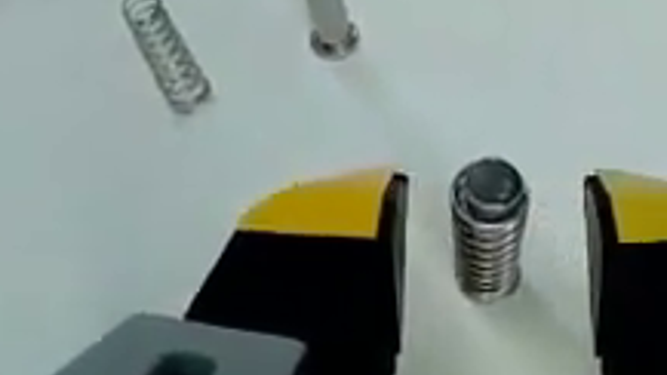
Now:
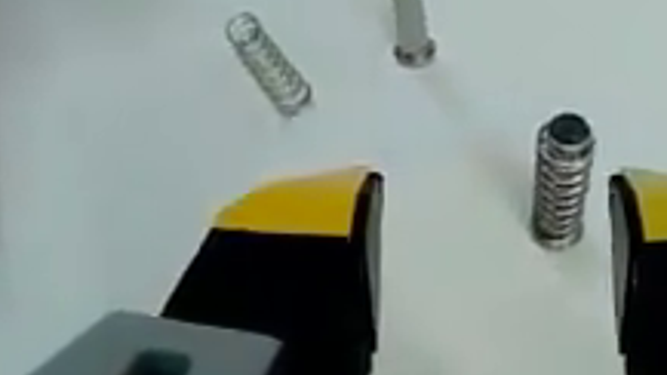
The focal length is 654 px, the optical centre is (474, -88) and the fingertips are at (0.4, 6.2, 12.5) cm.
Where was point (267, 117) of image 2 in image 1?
[161, 113]
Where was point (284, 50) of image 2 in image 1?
[183, 35]
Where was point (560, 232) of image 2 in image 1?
[489, 284]
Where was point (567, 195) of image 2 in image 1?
[492, 249]
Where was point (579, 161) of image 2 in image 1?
[505, 222]
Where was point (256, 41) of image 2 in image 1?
[155, 21]
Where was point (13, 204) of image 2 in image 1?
out of view
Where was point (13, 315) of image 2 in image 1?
out of view
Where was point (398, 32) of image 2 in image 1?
[313, 16]
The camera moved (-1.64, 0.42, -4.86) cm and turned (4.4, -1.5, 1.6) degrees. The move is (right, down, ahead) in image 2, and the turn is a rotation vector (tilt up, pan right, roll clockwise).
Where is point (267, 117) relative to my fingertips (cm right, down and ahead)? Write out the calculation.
Match in image 1: (161, 113)
Lens distortion: too large to triangulate
Depth by eye: about 24.2 cm
Right of the camera: about -8.2 cm
Down from the camera: about 8.2 cm
From the fingertips = (right, down, depth) - fingertips = (-8.2, 8.2, 24.2) - (0.4, 6.2, 12.5) = (-8.6, 2.0, 11.7) cm
If I closed now, would that point be between the fingertips? no
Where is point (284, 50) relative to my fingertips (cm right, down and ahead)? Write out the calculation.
Match in image 1: (183, 35)
Lens distortion: too large to triangulate
Depth by eye: about 27.5 cm
Right of the camera: about -8.4 cm
Down from the camera: about 6.1 cm
From the fingertips = (right, down, depth) - fingertips = (-8.4, 6.1, 27.5) - (0.4, 6.2, 12.5) = (-8.8, -0.1, 15.0) cm
If I closed now, would that point be between the fingertips? no
